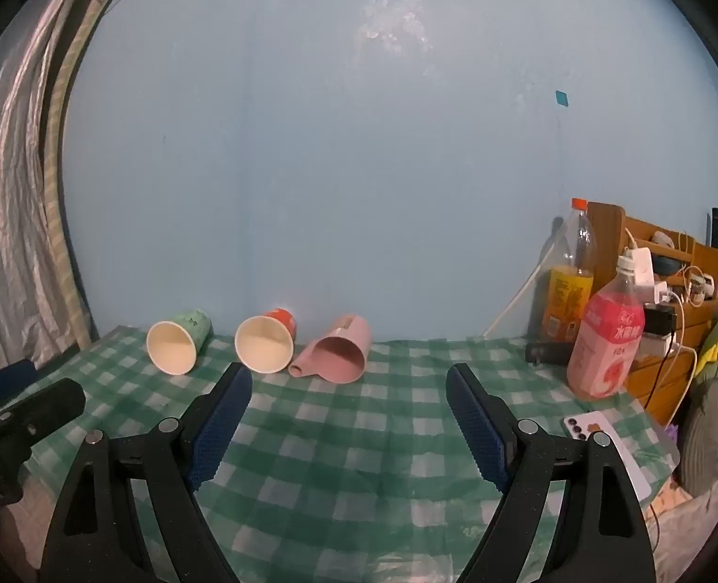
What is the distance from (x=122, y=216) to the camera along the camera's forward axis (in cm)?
42.5

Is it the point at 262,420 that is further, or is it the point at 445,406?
the point at 445,406

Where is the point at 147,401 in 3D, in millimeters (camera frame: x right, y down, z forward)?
(-284, 148, 291)

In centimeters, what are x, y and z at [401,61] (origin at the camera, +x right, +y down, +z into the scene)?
(7.1, -36.3, 34.6)

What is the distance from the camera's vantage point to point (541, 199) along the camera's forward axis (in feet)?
1.350

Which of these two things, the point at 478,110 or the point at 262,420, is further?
the point at 478,110

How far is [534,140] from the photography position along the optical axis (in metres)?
0.379

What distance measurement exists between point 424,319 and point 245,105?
18.54 inches

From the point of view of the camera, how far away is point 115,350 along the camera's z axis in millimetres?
391

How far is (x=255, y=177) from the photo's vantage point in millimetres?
411

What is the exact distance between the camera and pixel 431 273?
0.458 m

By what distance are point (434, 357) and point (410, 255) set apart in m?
0.166

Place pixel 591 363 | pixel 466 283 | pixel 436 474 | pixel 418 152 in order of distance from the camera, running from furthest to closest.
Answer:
pixel 466 283 > pixel 418 152 > pixel 591 363 > pixel 436 474

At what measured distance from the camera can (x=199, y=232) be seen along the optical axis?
0.439 meters

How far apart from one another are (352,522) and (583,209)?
525 millimetres

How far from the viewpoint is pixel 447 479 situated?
21.8cm

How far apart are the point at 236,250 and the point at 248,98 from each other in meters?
0.261

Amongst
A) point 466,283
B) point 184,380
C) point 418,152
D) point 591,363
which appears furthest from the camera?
point 466,283

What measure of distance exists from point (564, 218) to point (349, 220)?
39.4cm

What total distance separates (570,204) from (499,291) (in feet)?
0.725

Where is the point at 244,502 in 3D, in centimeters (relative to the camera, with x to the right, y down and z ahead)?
(-9.8, 18.5, 18.7)

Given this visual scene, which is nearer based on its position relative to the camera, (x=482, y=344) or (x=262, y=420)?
(x=262, y=420)

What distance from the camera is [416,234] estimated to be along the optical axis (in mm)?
439
